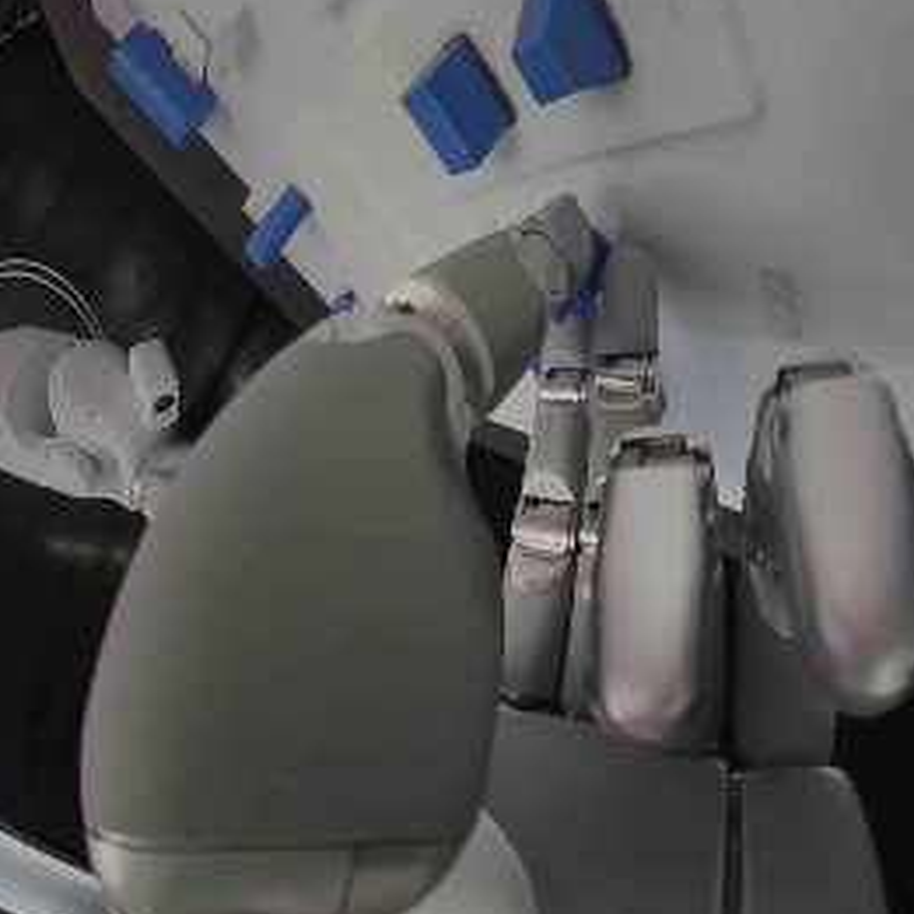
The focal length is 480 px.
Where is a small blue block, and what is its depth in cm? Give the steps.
Pixel: (457, 99)
Opposite edges: (432, 66), (488, 151)
Size in the image = √((488 − 432)² + (151 − 66)²) = 102 px
Actual size ≈ 2.0 cm
Depth = focal length × actual size / size in the image = 480 × 2.0 / 102 = 9.4 cm
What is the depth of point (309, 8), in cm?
11.7
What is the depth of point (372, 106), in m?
0.14
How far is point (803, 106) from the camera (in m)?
0.07
